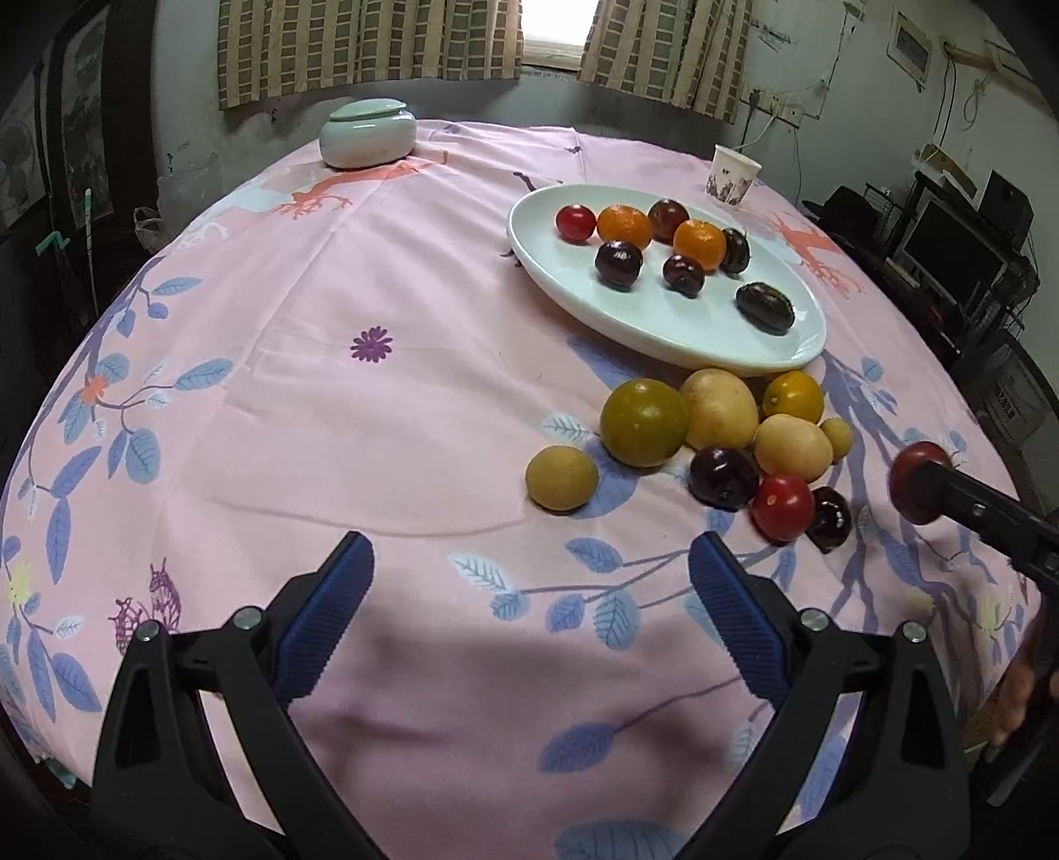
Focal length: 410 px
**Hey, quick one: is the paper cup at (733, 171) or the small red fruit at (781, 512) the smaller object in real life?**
the small red fruit

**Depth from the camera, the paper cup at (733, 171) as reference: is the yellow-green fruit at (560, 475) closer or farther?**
closer

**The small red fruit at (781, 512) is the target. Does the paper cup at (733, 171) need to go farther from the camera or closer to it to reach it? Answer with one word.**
closer

